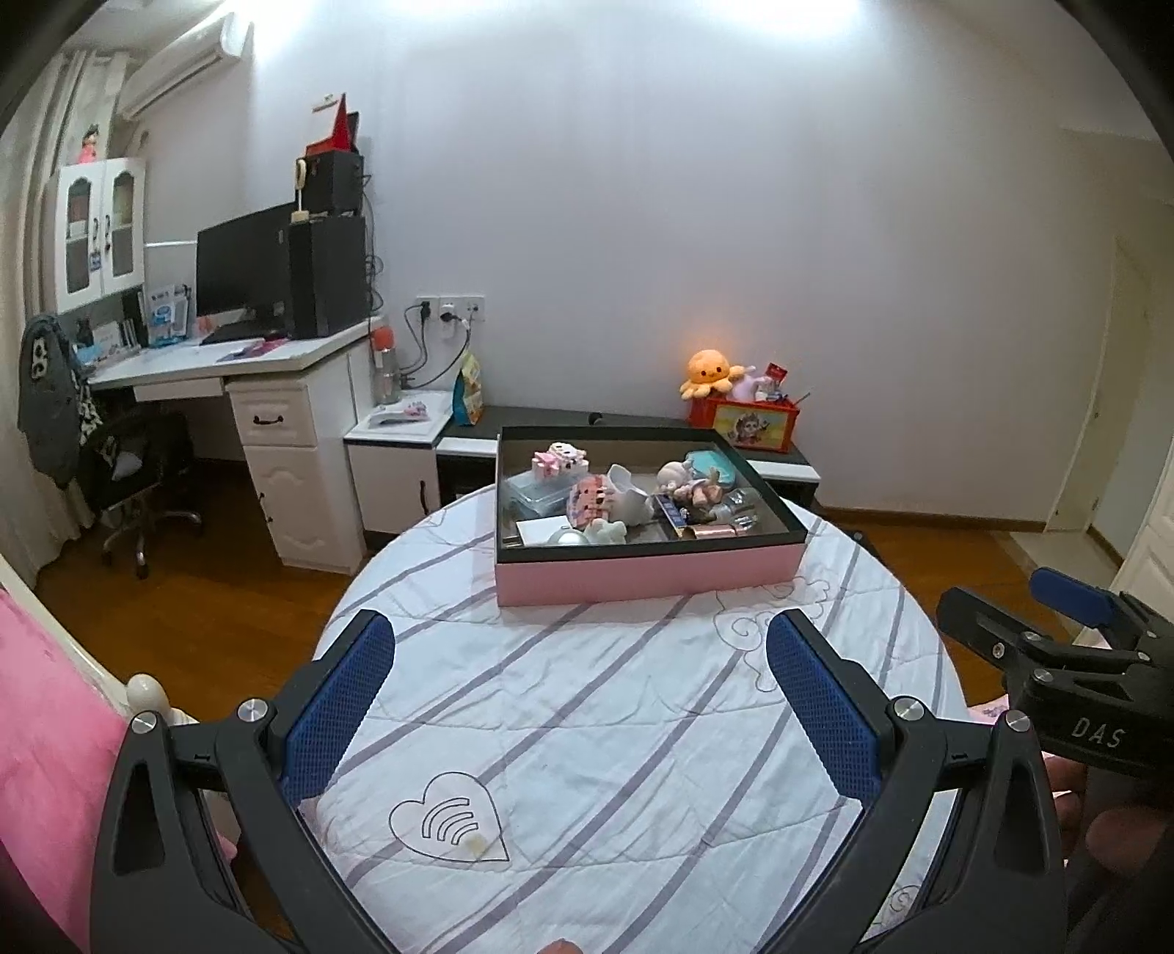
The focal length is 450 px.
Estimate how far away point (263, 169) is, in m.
1.10
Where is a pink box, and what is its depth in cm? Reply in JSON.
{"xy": [658, 564], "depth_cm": 35.7}
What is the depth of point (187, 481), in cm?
134.6
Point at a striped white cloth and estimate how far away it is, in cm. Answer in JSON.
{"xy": [605, 776], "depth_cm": 23.1}
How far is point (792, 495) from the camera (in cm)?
130.1
